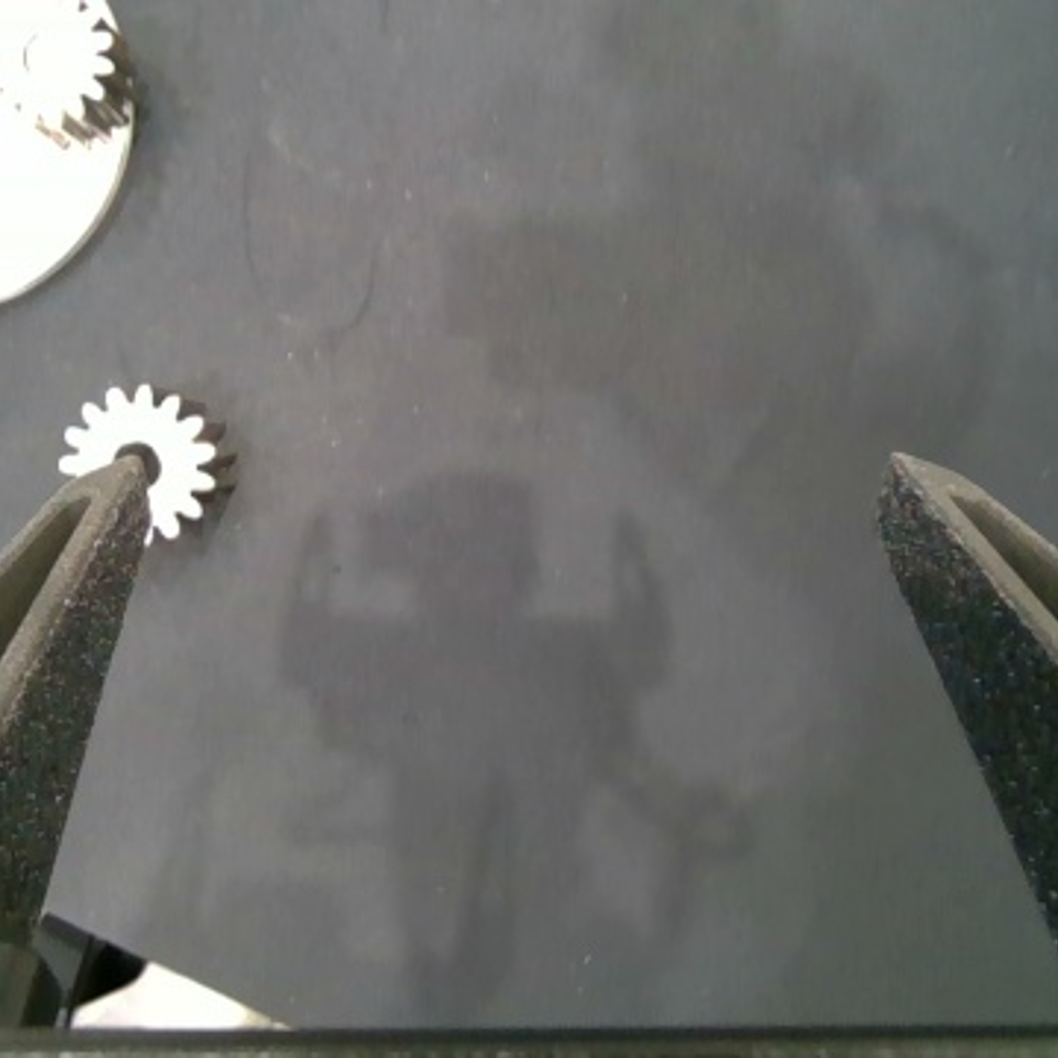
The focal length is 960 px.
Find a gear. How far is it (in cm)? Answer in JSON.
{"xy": [154, 427], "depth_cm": 31.6}
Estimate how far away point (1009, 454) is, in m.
0.321
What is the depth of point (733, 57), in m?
0.316
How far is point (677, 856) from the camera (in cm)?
33.4
